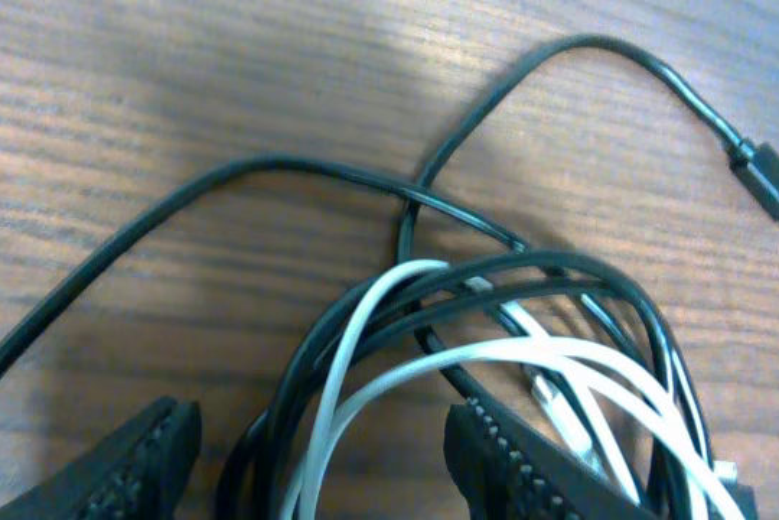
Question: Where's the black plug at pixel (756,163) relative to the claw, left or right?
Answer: Confirmed: right.

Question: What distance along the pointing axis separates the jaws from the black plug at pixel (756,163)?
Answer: Around 9.8 cm forward.

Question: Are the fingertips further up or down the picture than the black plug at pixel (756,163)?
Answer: In the picture, the fingertips appear further down.

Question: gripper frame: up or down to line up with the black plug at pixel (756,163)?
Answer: It's up in the gripper's frame.

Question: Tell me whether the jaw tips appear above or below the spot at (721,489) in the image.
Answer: The jaw tips appear above the spot at (721,489) in the image.

